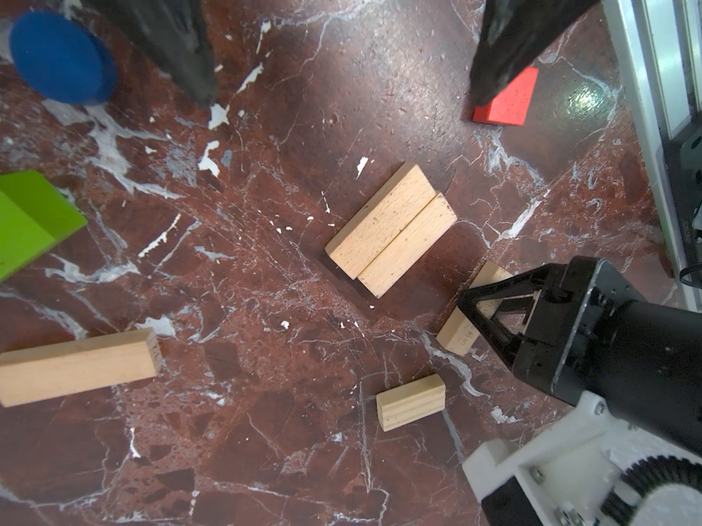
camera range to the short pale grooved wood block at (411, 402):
257 mm
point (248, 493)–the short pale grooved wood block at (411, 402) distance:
161 mm
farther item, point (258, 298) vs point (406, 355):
point (406, 355)
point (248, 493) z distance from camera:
259 mm
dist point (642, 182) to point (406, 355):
253 mm
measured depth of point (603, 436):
153 mm
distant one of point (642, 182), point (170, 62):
point (642, 182)
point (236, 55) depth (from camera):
147 mm
